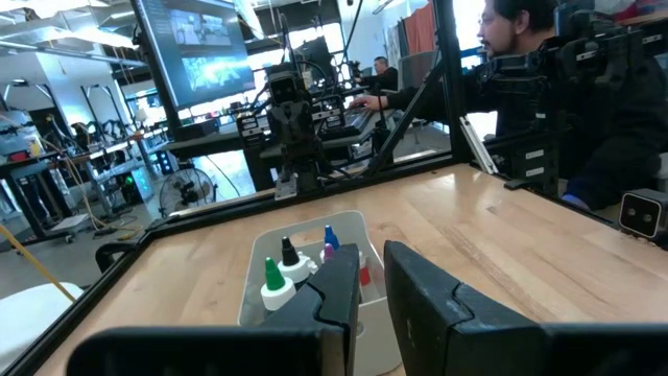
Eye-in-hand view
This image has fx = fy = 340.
Operator: Find how much the white cap @ 275,298 is above or below the end effector axis, per the wrist camera. In millimetres, please.
Robot: Roughly 118 mm down.
Operator: Q: lateral offset of the white cap @ 275,298 from the end effector's fingertips. In millimetres, please.
Robot: 60 mm left, roughly.
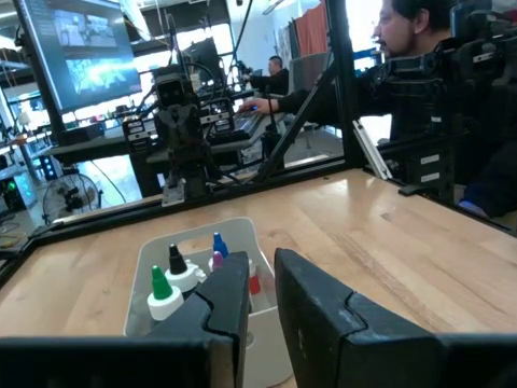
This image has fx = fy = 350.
Operator: Find how much the white cap @ 162,307 is above or below the end effector axis, per the wrist camera. In millimetres, please.
Robot: Roughly 118 mm down.
Operator: Q: lateral offset of the white cap @ 162,307 from the end effector's fingertips. In millimetres, please.
Robot: 60 mm left, roughly.
